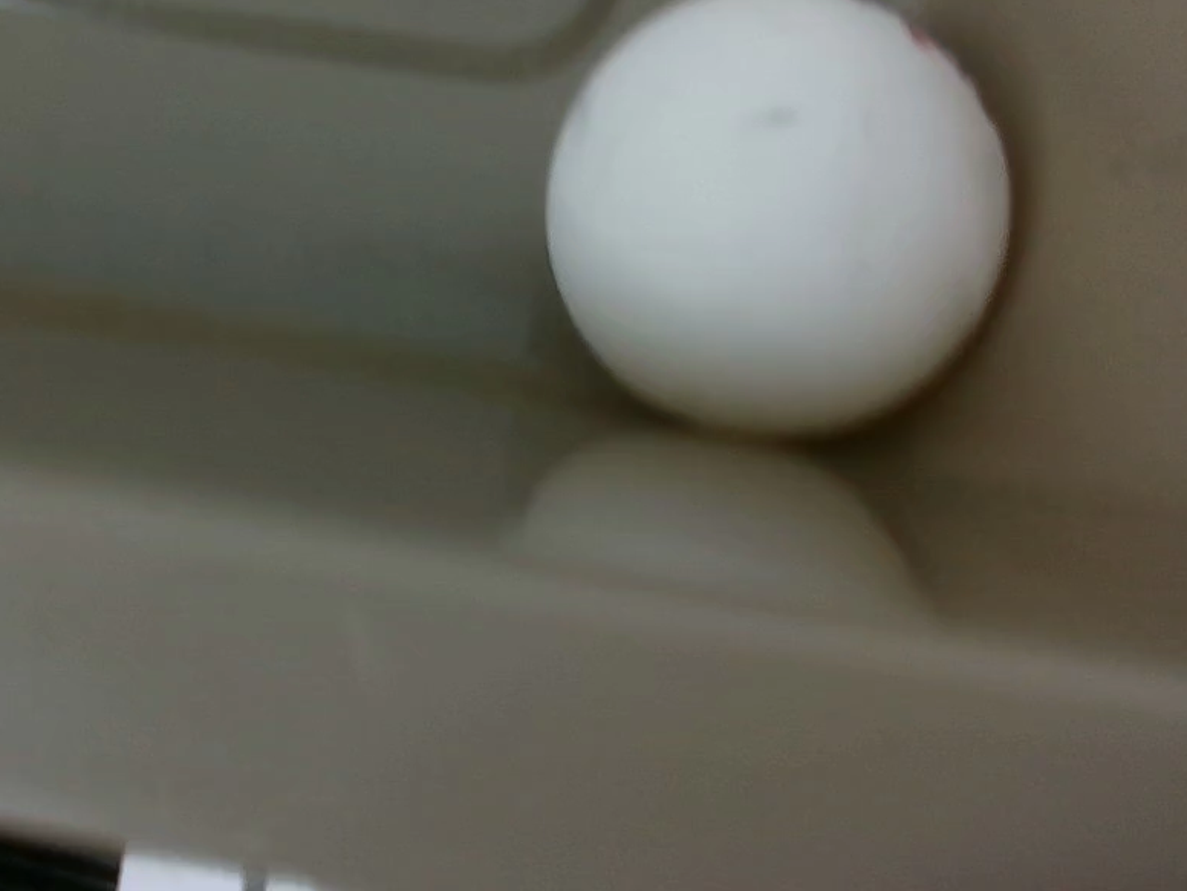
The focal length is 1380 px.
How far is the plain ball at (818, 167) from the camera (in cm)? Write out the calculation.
True span ≈ 3.9 cm
Edge pixels: (613, 373), (938, 49)
Span in pixels = √((938 − 613)² + (373 − 49)²) = 459 px
Distance from the camera = focal length × true span ÷ span in pixels = 1380 × 3.9 ÷ 459 = 11.7 cm
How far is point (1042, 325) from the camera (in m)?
0.120
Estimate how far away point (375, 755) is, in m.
0.056
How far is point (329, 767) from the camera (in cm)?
5.6
